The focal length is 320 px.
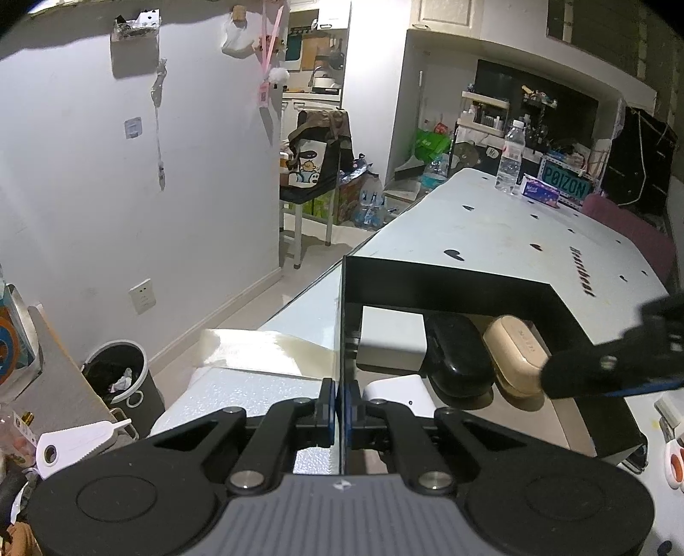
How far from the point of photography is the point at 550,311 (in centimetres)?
24.6

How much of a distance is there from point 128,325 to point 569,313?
1119 mm

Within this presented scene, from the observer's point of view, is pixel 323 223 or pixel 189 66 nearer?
pixel 189 66

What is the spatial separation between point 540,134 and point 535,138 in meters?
0.049

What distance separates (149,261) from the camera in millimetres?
885

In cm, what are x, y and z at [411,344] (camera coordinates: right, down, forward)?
(5.1, 2.3, 23.0)

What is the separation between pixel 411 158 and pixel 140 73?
195.0cm

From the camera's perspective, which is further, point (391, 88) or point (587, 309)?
point (391, 88)

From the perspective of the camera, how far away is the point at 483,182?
0.838 m

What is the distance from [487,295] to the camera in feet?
0.866

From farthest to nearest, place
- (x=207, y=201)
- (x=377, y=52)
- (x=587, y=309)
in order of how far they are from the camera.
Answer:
(x=377, y=52)
(x=207, y=201)
(x=587, y=309)

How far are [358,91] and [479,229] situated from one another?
74.07 inches

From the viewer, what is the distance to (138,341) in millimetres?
945

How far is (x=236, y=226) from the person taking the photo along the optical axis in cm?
118.0

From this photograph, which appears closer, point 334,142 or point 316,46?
point 334,142

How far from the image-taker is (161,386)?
39.62 inches

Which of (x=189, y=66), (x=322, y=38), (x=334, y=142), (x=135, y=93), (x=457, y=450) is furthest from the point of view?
(x=322, y=38)

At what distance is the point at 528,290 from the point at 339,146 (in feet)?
4.781

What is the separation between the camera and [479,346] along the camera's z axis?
0.233m

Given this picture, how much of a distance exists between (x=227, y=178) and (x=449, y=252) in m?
0.920

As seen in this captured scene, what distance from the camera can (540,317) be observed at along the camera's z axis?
0.856 feet

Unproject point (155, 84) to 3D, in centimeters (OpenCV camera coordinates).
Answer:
(-52.0, -63.9, 60.6)

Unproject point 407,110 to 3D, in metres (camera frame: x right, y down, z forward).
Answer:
(0.457, -1.411, 1.873)
